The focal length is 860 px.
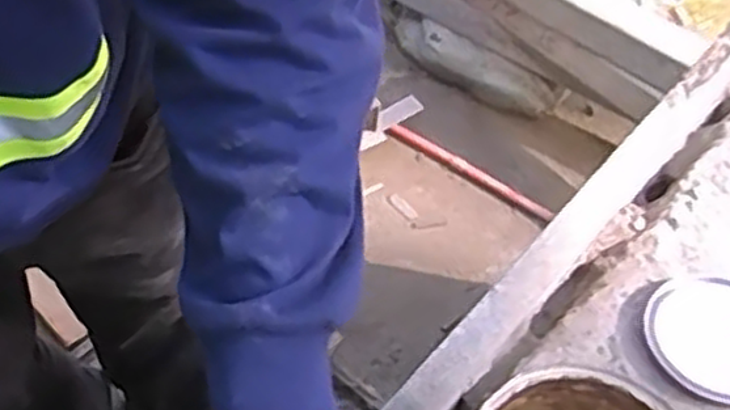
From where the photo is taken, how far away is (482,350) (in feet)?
1.736

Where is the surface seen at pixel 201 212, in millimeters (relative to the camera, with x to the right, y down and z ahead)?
(-75, 4, 383)

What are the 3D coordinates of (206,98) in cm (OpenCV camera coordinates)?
(-6.8, -4.4, 36.3)

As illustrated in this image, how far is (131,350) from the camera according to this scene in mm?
713

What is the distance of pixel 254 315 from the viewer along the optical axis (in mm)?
354

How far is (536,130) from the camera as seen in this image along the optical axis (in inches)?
87.55

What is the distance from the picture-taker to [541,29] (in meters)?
2.024

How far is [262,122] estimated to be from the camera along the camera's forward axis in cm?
35.8

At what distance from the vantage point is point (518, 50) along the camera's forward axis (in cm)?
221.4

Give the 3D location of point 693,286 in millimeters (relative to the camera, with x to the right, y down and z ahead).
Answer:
(210, 57, 610)

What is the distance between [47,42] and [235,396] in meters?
0.163

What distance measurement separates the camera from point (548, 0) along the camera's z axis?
196.9 cm

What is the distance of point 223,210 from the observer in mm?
368
